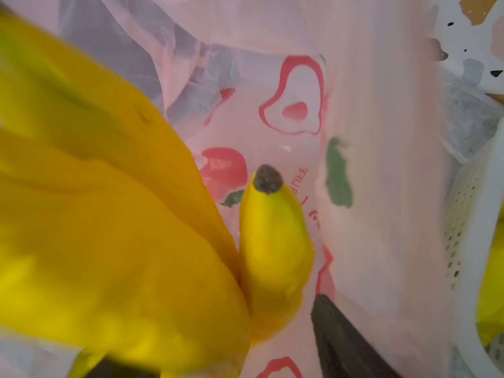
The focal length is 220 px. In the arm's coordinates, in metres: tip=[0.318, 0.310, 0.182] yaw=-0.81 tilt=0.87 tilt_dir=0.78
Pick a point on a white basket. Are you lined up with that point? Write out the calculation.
White basket: at (470, 223)
Spot straight below the gripper: (246, 293)
Gap right in the picture ~ 0.173 m
Gap up in the picture ~ 0.050 m
Picture right, in the arm's axes = (cos(yaw), sin(yaw)) = (cos(-0.81), sin(-0.81)) = (0.689, -0.724)
Picture up, in the arm's axes = (-sin(yaw), cos(yaw)) = (0.724, 0.689)
Move = gap right * picture right + gap up * picture up = 0.173 * (0.689, -0.724) + 0.050 * (0.724, 0.689) = (0.155, -0.091) m
Target = tip + move = (0.318, 0.310) + (0.155, -0.091) = (0.473, 0.219) m
Distance to move = sqrt(0.155**2 + (-0.091)**2) = 0.180 m
Lined up (within 0.02 m)? 0.180 >= 0.02, so no
